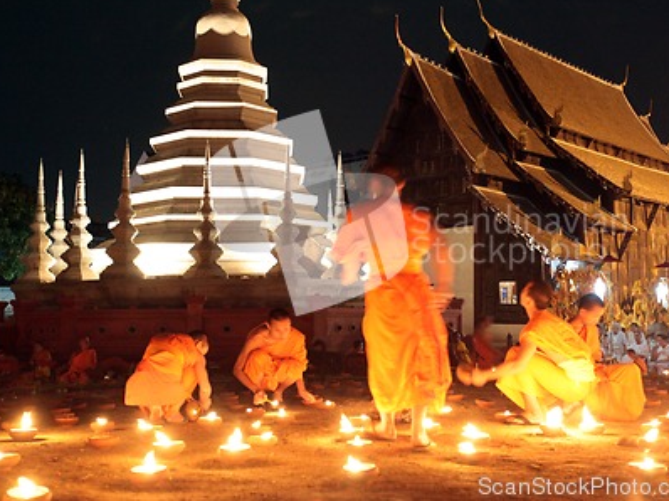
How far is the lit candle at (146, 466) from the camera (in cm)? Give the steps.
Edges: (154, 451), (131, 474)
Real size ≈ 20.9 cm
Size in the image = √((154 - 131)² + (474 - 451)²) = 33 px
Focal length ≈ 860 px
Distance from the camera = focal length · real size / size in the image = 860 · 20.9 / 33 = 544.7 cm
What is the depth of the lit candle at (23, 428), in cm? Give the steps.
Edges: (25, 411), (25, 441)
Real size ≈ 26.3 cm
Size in the image = 441 - 411 = 30 px
Distance from the camera = focal length · real size / size in the image = 860 · 26.3 / 30 = 753.9 cm
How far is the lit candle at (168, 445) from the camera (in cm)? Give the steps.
Edges: (151, 443), (185, 443)
Real size ≈ 25.5 cm
Size in the image = 185 - 151 = 34 px
Distance from the camera = focal length · real size / size in the image = 860 · 25.5 / 34 = 645.0 cm
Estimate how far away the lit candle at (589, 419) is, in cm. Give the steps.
Edges: (587, 407), (587, 434)
Real size ≈ 24.4 cm
Size in the image = 434 - 407 = 27 px
Distance from the camera = focal length · real size / size in the image = 860 · 24.4 / 27 = 777.2 cm
